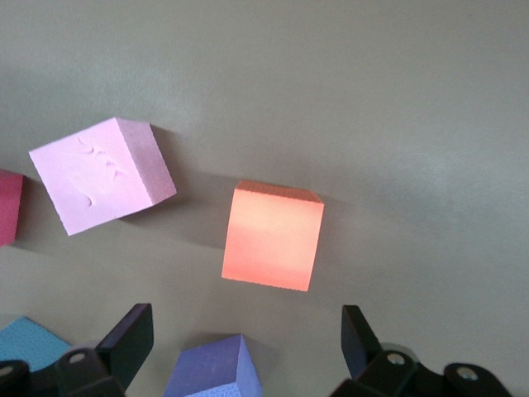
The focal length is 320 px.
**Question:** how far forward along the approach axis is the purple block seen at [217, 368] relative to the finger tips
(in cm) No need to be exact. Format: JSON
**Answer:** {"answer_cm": 8}

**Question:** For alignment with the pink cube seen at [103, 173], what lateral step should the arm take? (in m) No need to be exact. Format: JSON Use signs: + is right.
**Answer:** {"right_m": -0.09}

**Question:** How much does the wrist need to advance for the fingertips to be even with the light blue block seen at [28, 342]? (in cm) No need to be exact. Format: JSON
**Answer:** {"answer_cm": 10}

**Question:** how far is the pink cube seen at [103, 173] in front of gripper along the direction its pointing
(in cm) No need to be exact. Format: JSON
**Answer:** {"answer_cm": 5}

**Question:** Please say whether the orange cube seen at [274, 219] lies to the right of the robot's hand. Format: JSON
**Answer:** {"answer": true}

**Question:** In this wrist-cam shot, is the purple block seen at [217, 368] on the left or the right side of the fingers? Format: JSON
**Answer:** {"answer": "left"}

